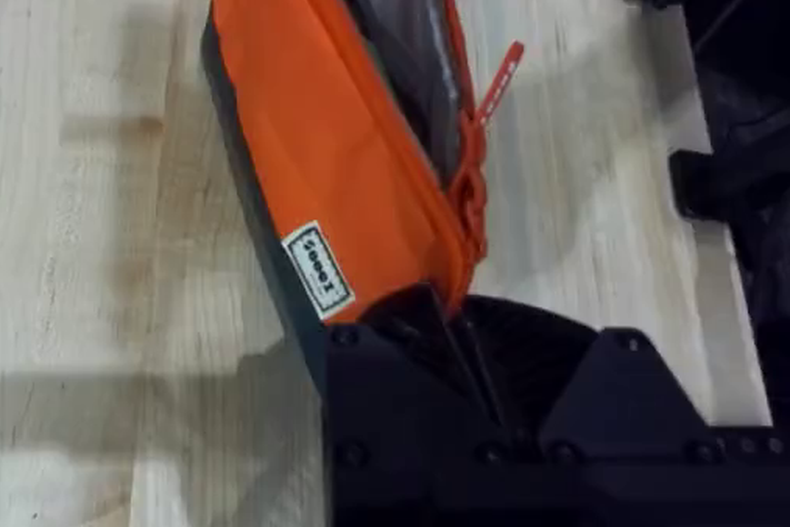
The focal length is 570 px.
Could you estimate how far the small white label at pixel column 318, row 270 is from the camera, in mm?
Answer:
around 213 mm
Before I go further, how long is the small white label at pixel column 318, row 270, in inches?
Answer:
around 1.4 in
